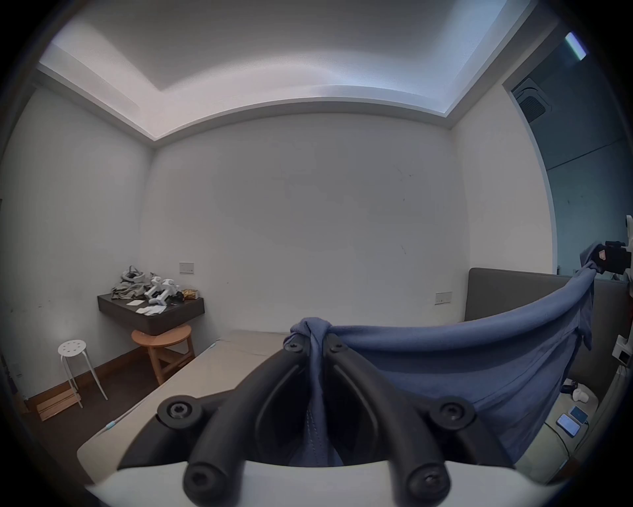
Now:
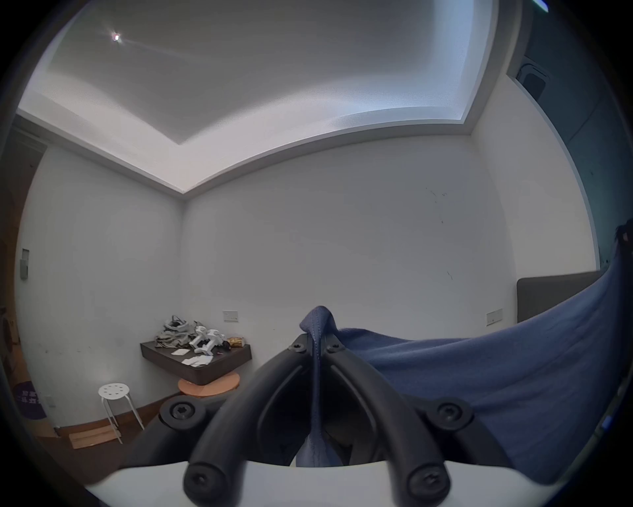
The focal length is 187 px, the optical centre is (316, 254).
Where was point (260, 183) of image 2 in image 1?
[233, 137]
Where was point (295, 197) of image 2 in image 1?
[265, 154]
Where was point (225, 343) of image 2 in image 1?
[178, 293]
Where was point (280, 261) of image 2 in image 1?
[241, 214]
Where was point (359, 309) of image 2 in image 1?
[313, 270]
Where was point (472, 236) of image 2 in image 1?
[433, 219]
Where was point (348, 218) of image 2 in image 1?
[314, 181]
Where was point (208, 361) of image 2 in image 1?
[161, 311]
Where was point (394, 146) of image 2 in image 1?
[373, 123]
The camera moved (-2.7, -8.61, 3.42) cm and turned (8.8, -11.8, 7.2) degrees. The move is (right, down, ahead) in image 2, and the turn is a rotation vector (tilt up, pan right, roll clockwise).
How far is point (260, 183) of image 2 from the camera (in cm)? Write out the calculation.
Match in image 1: (233, 137)
Lens distortion: too large to triangulate
Depth ~ 160.7 cm
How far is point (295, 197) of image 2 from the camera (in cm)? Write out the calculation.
Match in image 1: (265, 154)
Lens distortion: too large to triangulate
Depth ~ 149.2 cm
